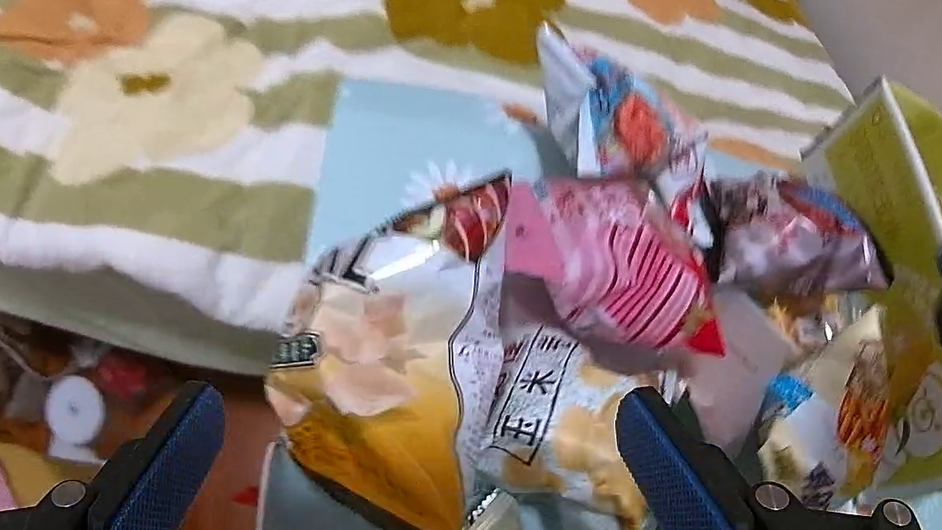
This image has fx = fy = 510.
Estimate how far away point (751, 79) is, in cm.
71.3
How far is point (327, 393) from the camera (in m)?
0.15
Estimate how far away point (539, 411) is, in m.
0.18
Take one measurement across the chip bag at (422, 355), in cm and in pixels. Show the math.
Actual size ≈ 7.6 cm
Opposite edges: (287, 325), (497, 373)
Apparent size = sqrt((497 - 287)^2 + (373 - 325)^2) = 215 px
